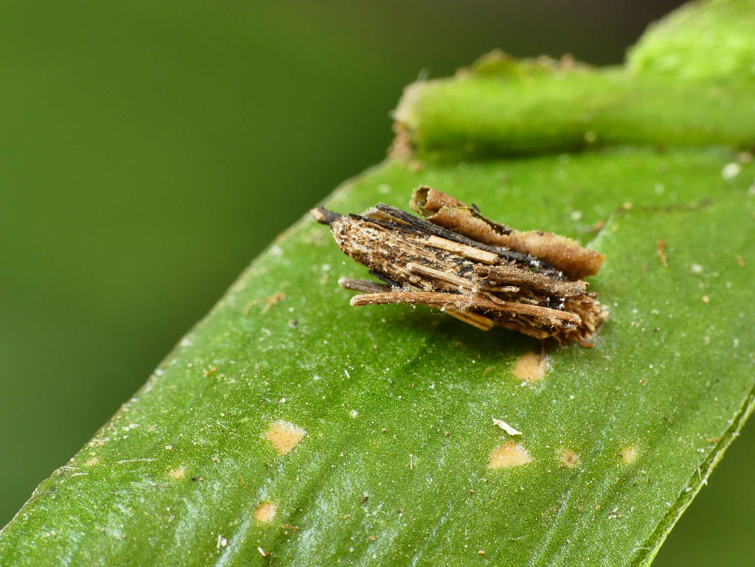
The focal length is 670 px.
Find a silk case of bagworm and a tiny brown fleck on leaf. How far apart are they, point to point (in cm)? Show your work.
Silk case of bagworm: at (469, 267), depth ≈ 2.8 cm
Tiny brown fleck on leaf: at (508, 456), depth ≈ 2.7 cm
Difference in the image plane ≈ 0.8 cm
Depth difference = 2.8 - 2.7 = 0.1 cm
Total distance = √(difference in the image plane² + depth difference²) = √(0.8² + 0.1²) = 0.8 cm
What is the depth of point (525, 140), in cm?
3.5
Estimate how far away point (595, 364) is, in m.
0.029
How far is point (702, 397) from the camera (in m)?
0.029
